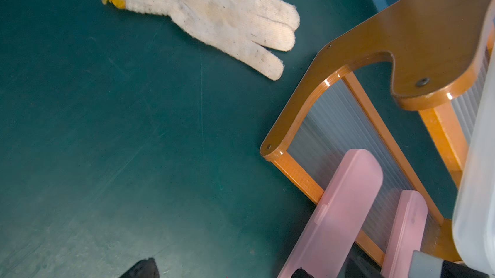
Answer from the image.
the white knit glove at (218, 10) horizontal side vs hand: left
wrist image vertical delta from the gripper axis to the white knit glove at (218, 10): up 11.7 cm
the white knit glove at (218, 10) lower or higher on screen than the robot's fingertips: higher
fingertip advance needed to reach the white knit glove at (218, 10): 18.1 cm
